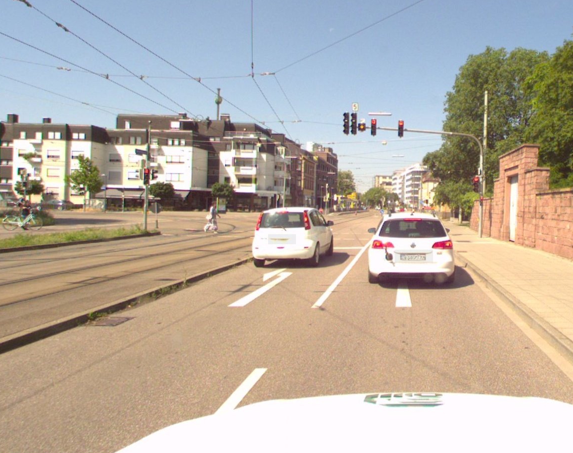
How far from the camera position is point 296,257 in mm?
13572

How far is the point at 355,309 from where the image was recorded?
7290 millimetres

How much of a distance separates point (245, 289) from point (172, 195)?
69690 mm

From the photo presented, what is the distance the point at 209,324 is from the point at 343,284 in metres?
3.57

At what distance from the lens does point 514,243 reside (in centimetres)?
1790

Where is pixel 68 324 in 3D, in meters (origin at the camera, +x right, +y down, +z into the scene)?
(-2.71, 1.25, 7.22)

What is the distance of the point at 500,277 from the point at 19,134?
8656 cm

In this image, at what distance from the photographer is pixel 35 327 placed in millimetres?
6852

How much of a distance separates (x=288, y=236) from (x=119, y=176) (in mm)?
75503

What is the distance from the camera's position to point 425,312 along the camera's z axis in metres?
6.82

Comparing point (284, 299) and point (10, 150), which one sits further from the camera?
point (10, 150)

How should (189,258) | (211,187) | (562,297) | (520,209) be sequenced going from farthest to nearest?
(211,187)
(520,209)
(189,258)
(562,297)

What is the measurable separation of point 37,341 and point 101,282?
3793 millimetres

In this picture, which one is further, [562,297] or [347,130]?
[347,130]

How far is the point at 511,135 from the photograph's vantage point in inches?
1216

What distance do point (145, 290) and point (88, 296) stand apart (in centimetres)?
86

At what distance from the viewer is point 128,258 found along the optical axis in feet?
47.6

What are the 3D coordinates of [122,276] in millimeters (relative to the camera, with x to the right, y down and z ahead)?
(-3254, 1009, 11286)

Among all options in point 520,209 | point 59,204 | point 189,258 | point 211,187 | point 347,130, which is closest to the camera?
point 189,258

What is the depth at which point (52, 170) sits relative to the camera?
8145 cm

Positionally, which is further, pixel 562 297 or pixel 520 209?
pixel 520 209

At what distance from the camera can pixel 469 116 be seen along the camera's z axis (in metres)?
35.0

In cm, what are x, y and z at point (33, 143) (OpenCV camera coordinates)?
(-3581, -1243, 8197)
